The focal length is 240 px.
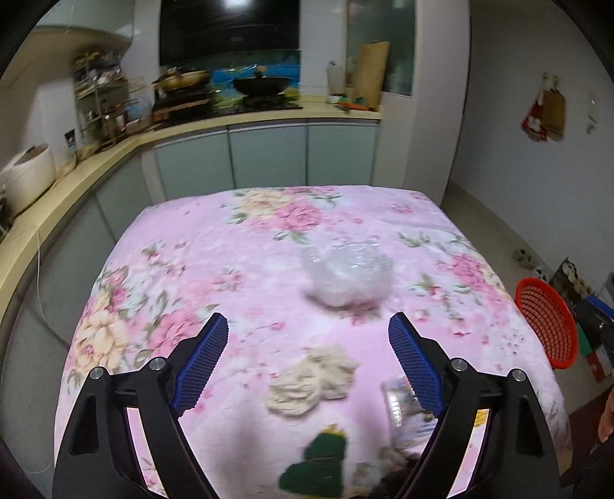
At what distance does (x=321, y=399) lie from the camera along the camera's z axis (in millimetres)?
188

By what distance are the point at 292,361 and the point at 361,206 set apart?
1.018 ft

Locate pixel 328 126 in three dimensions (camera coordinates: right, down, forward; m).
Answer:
(0.105, -0.608, 1.005)

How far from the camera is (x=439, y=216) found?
0.427 metres

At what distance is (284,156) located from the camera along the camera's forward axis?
3.458 ft

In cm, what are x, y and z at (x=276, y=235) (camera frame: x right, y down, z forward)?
(-4.6, -3.1, 36.1)

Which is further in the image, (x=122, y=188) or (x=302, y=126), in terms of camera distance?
(x=302, y=126)

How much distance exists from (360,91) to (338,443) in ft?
4.610

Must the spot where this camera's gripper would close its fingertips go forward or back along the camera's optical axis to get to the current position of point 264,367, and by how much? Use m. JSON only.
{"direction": "forward", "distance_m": 0.080}

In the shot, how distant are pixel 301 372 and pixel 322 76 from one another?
1687mm

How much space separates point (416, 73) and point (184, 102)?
1.046m

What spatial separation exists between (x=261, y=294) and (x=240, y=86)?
1.143 meters

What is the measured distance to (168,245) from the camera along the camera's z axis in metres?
0.334

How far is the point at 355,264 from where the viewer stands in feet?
0.762

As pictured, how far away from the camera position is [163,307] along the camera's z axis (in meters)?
0.253

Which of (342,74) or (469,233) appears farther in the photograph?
(469,233)

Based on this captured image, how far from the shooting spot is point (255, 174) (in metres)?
1.073

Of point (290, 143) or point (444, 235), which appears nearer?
point (444, 235)

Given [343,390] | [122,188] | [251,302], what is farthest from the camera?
[122,188]

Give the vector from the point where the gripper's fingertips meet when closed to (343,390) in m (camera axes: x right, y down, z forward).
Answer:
(0.031, 0.079, 0.043)

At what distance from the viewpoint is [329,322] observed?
0.826 feet

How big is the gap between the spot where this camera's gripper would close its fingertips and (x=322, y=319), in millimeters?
130

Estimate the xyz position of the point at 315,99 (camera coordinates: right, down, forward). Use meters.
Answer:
(0.060, -1.034, 1.331)

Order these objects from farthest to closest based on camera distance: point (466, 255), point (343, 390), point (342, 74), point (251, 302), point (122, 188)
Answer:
point (342, 74) → point (122, 188) → point (466, 255) → point (251, 302) → point (343, 390)

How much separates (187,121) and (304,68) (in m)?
0.867

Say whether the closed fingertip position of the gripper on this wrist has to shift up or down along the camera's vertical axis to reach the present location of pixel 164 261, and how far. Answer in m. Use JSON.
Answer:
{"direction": "up", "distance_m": 0.026}

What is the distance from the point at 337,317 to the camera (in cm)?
25.7
